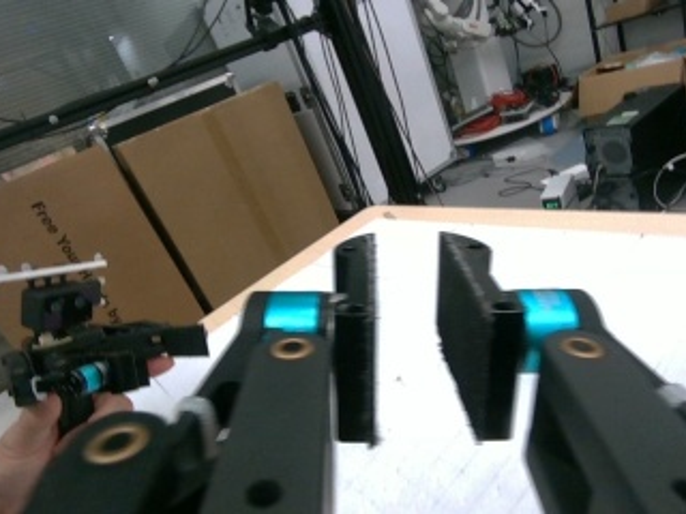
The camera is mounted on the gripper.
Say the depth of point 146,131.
7 ft or so.
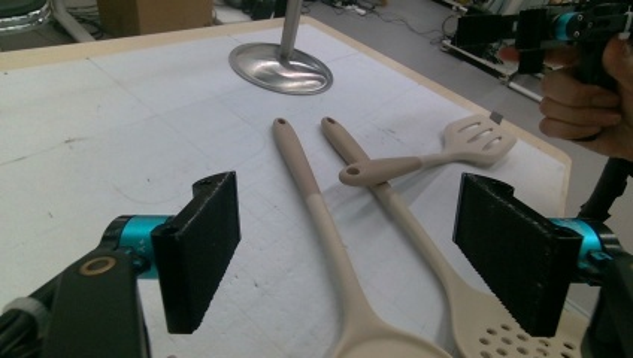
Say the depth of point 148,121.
1 ft or so.
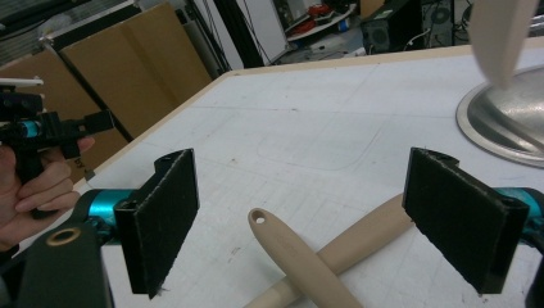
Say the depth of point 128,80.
6 ft or so.
